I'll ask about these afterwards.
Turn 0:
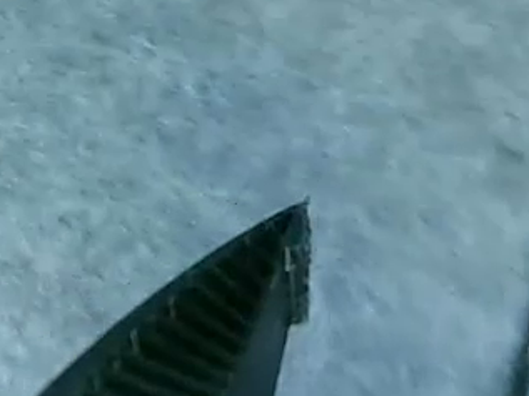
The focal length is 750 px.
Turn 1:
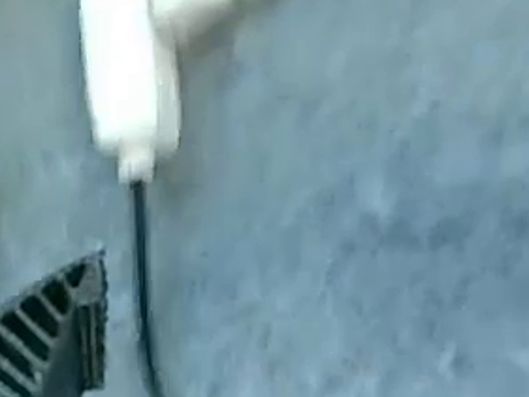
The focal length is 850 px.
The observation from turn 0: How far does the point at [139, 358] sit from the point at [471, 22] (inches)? 5.0
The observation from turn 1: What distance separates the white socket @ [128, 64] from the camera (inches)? 9.4
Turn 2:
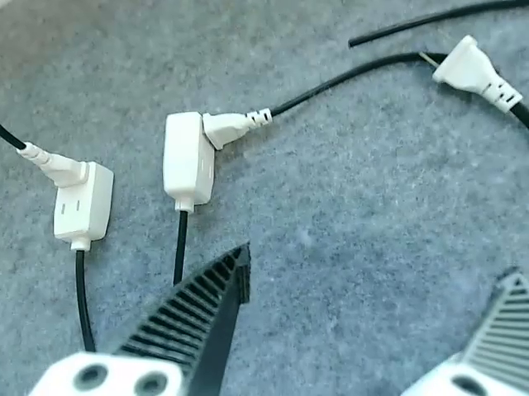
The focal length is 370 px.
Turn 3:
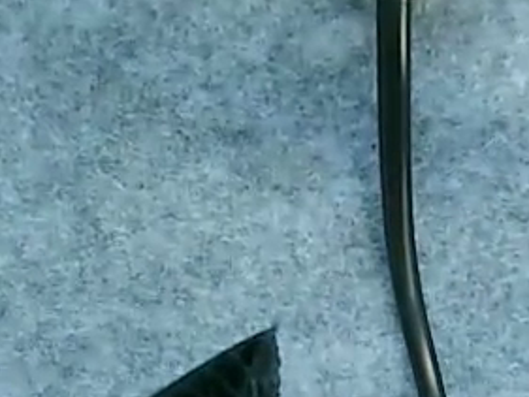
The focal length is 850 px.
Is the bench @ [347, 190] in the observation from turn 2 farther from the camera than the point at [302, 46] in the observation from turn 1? nope
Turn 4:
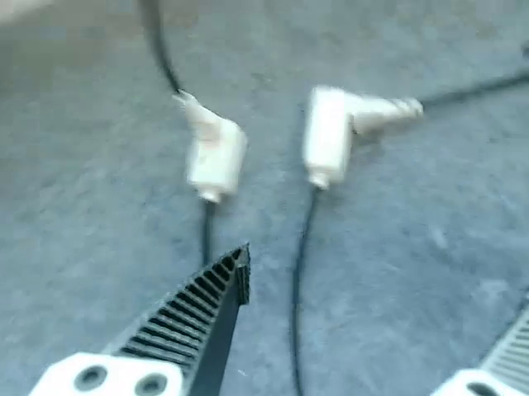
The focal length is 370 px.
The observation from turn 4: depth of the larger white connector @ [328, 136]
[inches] 8.3
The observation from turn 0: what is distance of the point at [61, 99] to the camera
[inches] 8.4
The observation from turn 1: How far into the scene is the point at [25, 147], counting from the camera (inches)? 10.9
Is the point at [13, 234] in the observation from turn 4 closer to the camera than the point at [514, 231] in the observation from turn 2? nope
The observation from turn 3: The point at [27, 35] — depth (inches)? 5.7
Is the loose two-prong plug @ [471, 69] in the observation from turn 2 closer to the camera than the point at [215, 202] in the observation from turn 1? yep
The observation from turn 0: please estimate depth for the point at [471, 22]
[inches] 7.3
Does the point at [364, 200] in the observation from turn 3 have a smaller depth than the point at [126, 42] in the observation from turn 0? yep
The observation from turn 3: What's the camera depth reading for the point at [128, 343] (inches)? 6.6
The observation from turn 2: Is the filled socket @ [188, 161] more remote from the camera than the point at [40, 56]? nope
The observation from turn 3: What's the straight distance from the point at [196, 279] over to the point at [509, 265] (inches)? 2.3
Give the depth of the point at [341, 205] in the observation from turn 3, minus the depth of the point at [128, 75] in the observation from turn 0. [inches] -2.2
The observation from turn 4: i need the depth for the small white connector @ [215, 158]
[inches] 9.7
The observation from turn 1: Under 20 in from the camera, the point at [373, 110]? yep
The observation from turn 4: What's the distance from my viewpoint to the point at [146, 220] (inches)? 11.1
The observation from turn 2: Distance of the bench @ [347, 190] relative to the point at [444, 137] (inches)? 2.1
